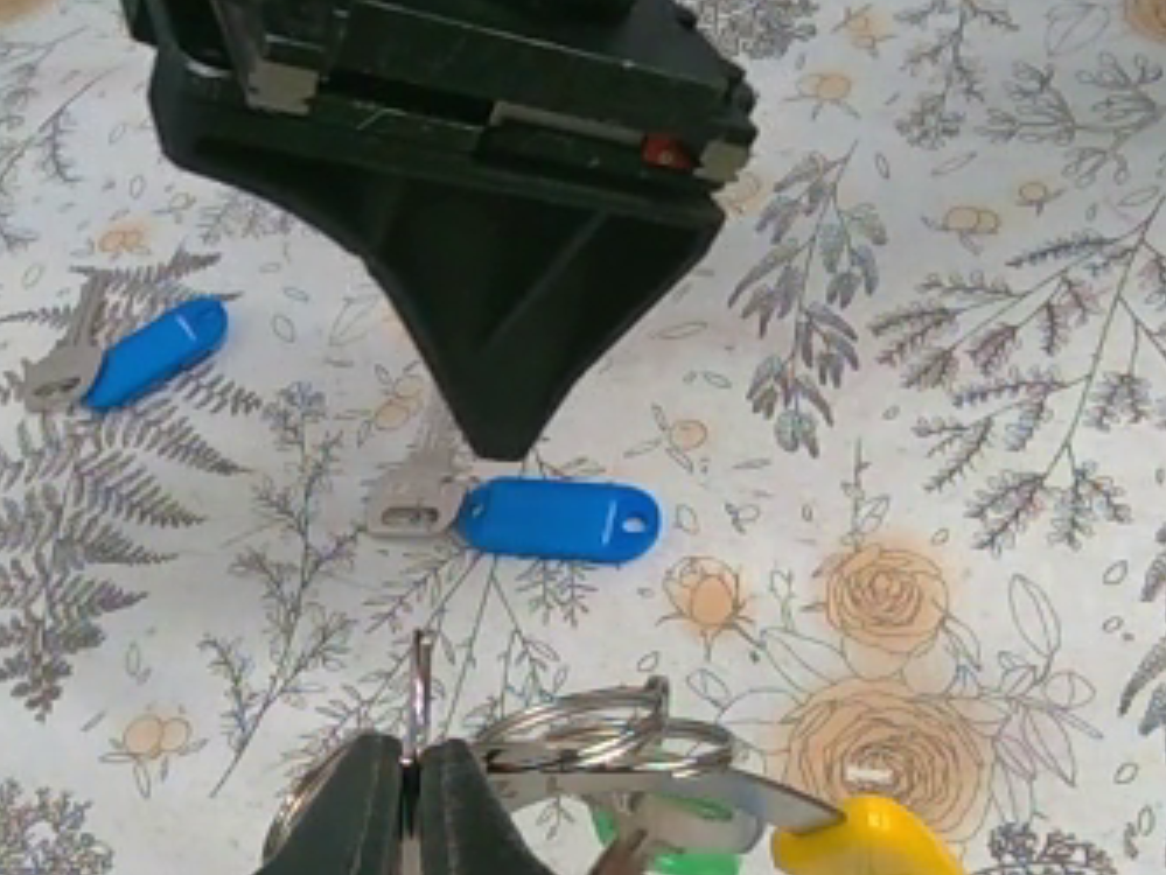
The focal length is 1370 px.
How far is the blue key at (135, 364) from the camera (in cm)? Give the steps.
Physical size ~ 4.6 cm
Endpoints: (84, 394), (227, 312)
Apparent size = sqrt((227 - 84)**2 + (394 - 312)**2) = 165 px
Depth = focal length * physical size / apparent size = 1370 * 4.6 / 165 = 38.2 cm
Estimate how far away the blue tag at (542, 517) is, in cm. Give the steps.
Physical size ~ 4.6 cm
Endpoints: (464, 512), (660, 527)
Apparent size = sqrt((660 - 464)**2 + (527 - 512)**2) = 197 px
Depth = focal length * physical size / apparent size = 1370 * 4.6 / 197 = 32.0 cm
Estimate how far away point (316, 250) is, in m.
0.398
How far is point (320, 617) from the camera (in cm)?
32.6
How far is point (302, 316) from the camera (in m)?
0.384
